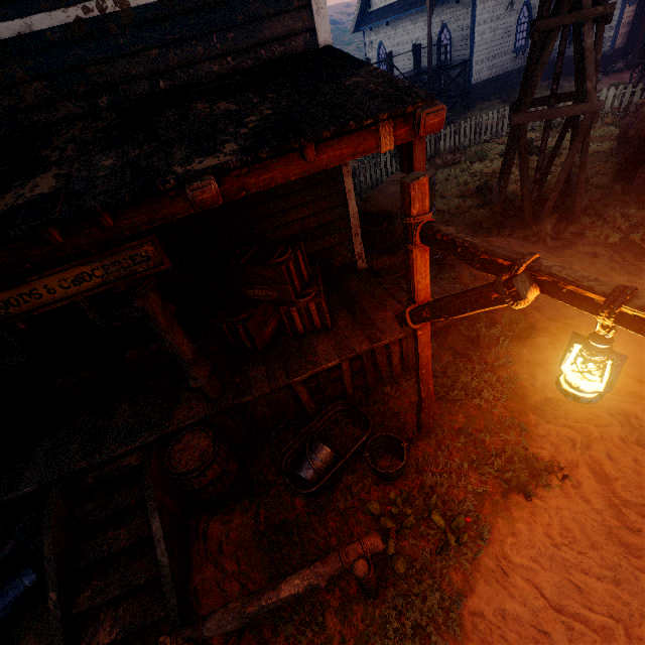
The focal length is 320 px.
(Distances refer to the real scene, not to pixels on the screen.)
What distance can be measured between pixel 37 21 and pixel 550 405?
7285 mm

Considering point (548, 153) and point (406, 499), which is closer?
point (406, 499)

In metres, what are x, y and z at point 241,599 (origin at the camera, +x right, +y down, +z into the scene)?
(-0.69, 2.36, 2.75)

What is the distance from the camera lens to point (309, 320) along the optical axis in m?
4.84

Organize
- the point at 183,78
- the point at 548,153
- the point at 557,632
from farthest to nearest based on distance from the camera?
the point at 548,153
the point at 183,78
the point at 557,632

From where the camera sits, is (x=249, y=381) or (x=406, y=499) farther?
(x=249, y=381)

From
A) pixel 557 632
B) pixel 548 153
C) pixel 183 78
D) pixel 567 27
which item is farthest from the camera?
pixel 548 153

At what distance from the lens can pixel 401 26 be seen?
68.7 ft

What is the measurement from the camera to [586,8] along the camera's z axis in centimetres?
541

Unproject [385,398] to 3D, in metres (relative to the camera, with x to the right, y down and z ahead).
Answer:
(0.97, 1.17, 4.96)

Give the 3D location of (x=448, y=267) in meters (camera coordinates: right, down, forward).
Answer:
(2.72, -1.18, 6.93)

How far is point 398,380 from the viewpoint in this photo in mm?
5094

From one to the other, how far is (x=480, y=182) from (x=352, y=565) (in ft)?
37.1

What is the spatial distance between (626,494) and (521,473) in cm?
98

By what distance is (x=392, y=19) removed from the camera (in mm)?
21281

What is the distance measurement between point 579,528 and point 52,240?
548 centimetres

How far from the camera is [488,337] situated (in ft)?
16.5

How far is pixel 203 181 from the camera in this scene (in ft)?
7.73

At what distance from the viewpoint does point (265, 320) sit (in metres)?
4.87

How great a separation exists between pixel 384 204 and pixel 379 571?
5.77 m

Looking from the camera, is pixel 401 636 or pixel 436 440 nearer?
pixel 401 636

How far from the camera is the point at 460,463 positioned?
3924 millimetres

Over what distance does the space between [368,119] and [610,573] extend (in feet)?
15.1
